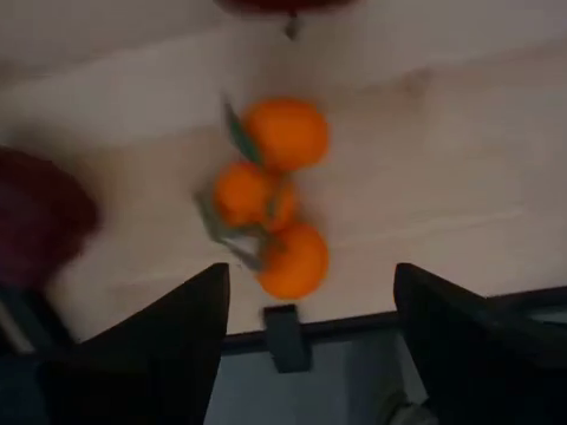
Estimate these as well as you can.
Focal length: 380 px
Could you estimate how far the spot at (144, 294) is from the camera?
Around 27.2 centimeters

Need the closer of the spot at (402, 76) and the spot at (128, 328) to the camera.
The spot at (128, 328)

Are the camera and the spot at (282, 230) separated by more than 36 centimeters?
No

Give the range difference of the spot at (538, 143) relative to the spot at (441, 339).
Around 12.6 centimeters

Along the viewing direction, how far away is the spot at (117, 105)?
Around 21.2 centimeters

